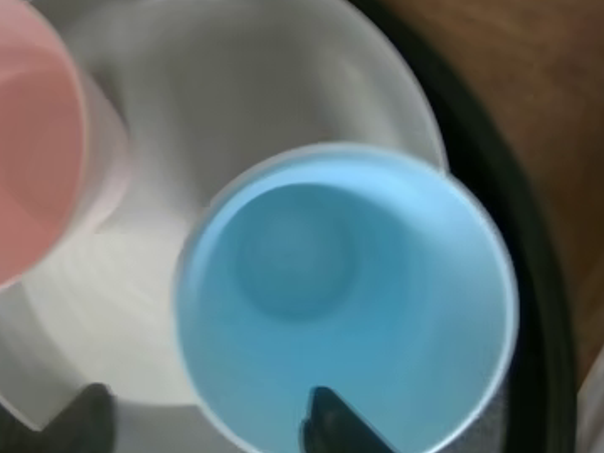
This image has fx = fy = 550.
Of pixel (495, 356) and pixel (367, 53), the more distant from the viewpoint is pixel (367, 53).
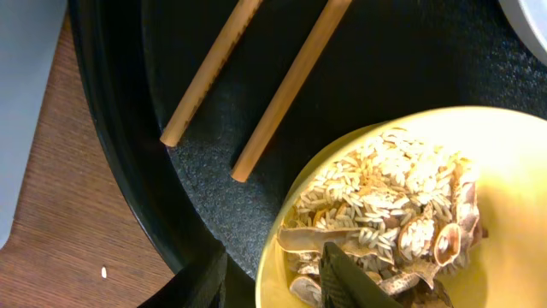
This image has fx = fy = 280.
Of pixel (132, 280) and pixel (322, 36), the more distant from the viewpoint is pixel (132, 280).
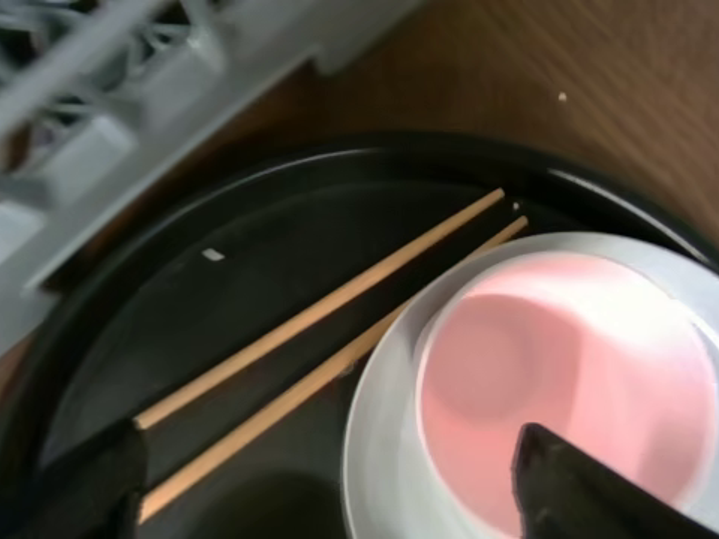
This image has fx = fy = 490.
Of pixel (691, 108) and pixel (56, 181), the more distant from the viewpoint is pixel (691, 108).
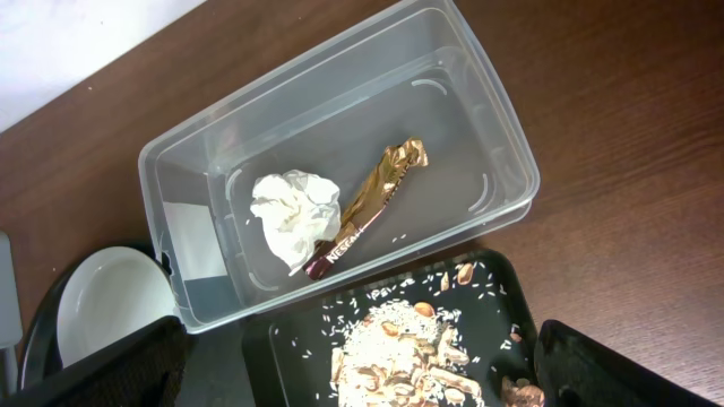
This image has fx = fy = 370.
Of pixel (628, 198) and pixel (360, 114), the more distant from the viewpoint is pixel (360, 114).
